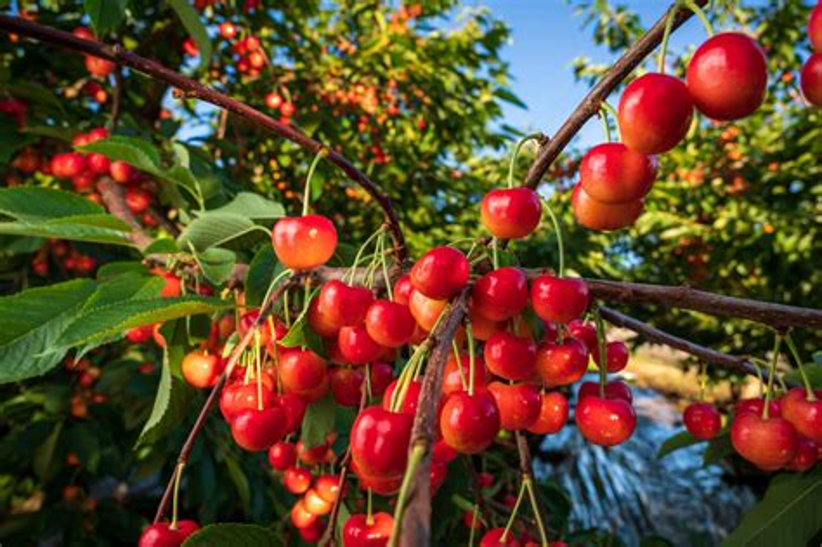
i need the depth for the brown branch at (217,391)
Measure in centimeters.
Around 27.7 cm.
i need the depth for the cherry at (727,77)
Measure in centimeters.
Around 21.5 cm.
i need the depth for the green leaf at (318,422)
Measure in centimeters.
Around 35.0 cm.
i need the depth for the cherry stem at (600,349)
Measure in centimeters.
Around 28.6 cm.
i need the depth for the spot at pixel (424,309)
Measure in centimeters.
Around 27.2 cm.
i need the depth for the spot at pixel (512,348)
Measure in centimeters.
Around 26.4 cm.
